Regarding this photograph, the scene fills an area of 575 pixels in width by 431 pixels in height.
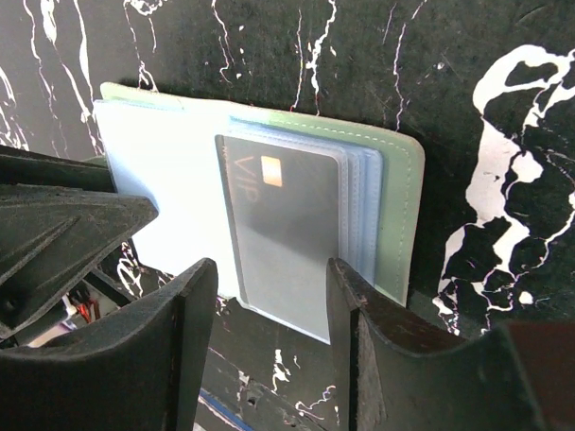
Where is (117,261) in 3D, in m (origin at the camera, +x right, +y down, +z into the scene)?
(-0.122, 0.033, 0.294)

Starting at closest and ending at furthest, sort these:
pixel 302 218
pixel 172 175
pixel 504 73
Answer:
1. pixel 504 73
2. pixel 302 218
3. pixel 172 175

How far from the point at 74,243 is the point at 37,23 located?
124 mm

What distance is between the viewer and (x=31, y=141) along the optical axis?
288 millimetres

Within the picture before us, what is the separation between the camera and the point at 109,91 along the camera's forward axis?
201 mm

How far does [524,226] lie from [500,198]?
10 mm

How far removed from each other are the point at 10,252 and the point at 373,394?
0.162m

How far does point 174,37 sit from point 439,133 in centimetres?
10.9

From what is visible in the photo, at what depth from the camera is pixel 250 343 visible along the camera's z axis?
0.239 meters

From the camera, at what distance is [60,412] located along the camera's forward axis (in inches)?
2.05

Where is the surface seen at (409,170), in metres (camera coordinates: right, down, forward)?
(0.038, -0.014, 0.127)

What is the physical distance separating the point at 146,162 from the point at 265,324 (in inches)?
4.10

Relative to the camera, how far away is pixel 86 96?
219mm

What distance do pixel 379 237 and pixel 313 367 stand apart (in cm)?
10.1

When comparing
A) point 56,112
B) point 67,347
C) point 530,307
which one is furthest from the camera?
point 56,112

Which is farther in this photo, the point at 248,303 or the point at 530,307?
the point at 248,303

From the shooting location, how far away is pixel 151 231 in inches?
8.24

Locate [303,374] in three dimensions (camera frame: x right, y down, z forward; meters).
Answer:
(0.009, 0.087, 0.221)

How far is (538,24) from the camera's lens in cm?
9.4

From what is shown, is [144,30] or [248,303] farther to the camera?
[248,303]

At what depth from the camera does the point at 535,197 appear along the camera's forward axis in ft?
0.366

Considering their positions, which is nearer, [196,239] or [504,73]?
[504,73]

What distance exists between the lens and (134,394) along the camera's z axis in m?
0.069
